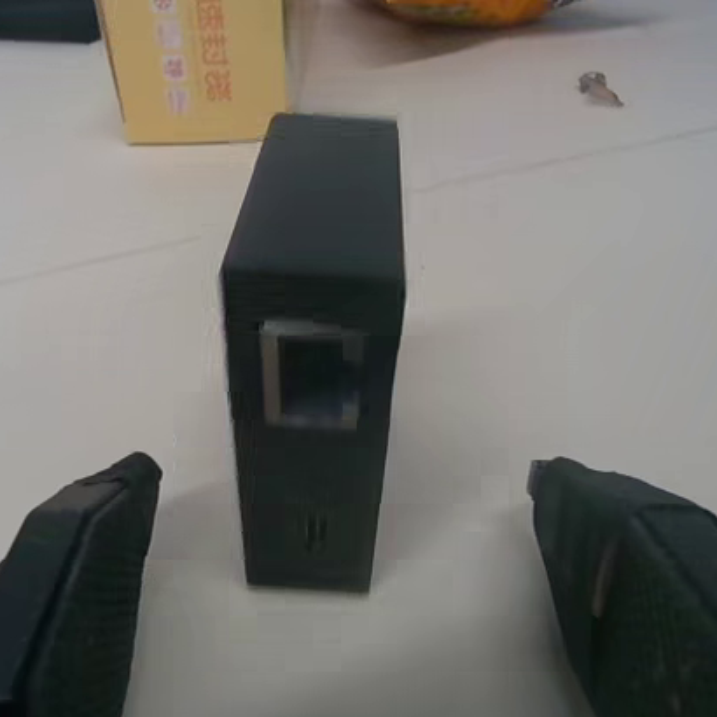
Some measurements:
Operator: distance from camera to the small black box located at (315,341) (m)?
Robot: 0.073m
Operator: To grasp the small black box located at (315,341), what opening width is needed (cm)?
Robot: 1.8cm
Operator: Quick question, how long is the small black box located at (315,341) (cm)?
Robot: 7.0cm
